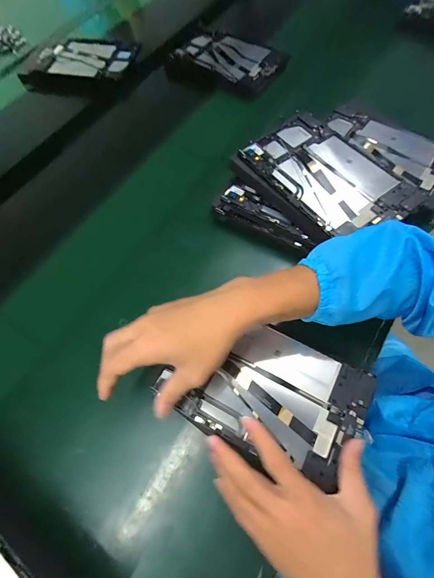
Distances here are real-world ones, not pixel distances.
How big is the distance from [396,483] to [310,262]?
0.943 feet

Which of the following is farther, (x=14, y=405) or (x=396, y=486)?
(x=14, y=405)

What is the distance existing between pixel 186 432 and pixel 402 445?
0.887ft

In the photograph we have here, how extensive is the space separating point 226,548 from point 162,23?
1.57m

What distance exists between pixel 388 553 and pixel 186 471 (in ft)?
0.72

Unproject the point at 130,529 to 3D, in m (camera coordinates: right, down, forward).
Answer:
(-0.097, 0.271, 0.332)

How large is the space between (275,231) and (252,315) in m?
0.21

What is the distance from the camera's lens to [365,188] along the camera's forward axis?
42.5 cm

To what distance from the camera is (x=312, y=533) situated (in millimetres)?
269

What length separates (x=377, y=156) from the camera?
500 millimetres

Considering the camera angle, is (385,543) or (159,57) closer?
(385,543)

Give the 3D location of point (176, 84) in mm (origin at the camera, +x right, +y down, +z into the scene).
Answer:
(-94, -482, 692)

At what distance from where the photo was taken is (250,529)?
0.30m

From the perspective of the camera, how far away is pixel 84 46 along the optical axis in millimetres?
724

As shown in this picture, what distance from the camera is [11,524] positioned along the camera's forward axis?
305 millimetres

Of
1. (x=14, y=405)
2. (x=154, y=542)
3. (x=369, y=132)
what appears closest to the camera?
(x=154, y=542)

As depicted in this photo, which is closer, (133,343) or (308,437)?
(133,343)

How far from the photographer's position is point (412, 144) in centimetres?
50.2

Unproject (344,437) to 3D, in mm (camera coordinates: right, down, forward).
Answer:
(146, 170, 336)

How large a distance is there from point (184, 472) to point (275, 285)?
0.25 m

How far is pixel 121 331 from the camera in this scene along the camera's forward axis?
307 mm

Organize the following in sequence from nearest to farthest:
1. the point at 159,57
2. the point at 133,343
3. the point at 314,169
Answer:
the point at 133,343, the point at 314,169, the point at 159,57

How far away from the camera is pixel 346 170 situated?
17.26 inches
